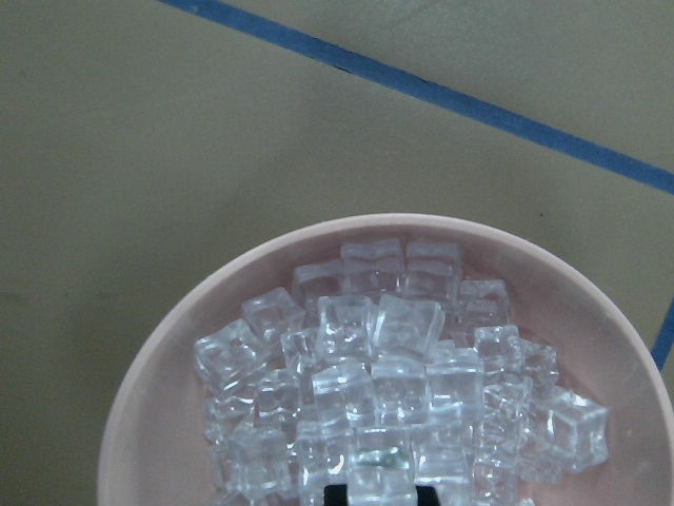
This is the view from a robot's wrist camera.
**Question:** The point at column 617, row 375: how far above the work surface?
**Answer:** roughly 3.3 inches

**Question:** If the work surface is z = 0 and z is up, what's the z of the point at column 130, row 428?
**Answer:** roughly 3.5 inches

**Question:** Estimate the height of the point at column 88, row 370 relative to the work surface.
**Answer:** roughly 0.0 inches

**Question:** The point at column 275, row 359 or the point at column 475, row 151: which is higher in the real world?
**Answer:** the point at column 275, row 359

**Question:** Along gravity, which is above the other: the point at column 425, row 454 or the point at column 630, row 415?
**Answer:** the point at column 630, row 415

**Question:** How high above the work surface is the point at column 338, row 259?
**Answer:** roughly 2.2 inches

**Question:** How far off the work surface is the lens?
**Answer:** roughly 10.0 inches

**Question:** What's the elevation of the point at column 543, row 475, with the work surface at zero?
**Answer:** roughly 2.1 inches

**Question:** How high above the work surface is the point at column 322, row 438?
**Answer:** roughly 2.3 inches

